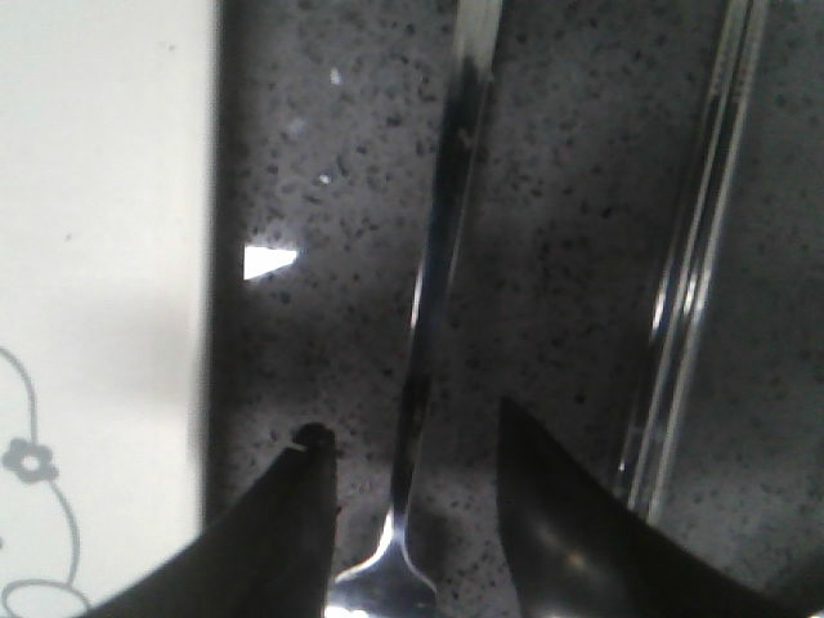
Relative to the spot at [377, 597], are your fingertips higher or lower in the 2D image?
Higher.
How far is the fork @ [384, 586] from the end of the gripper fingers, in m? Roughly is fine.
About 0.05 metres.
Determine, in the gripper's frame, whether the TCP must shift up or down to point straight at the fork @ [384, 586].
Down.
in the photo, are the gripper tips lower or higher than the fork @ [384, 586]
Higher.
